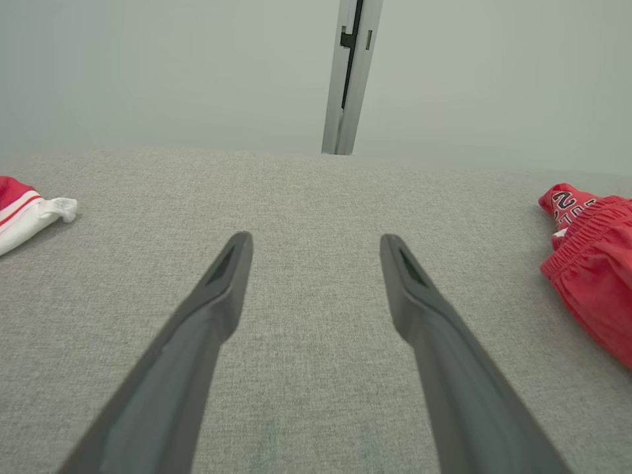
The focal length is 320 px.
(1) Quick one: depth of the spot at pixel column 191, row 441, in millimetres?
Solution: 64 mm.
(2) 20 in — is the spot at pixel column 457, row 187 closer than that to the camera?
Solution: Yes.
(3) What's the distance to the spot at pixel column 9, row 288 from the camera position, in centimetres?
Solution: 19.8 cm.
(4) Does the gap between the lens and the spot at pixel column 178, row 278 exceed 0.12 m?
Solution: Yes.
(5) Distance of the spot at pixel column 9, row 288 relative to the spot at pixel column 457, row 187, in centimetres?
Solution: 42.4 cm.
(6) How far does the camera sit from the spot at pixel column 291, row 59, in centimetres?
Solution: 61.5 cm.
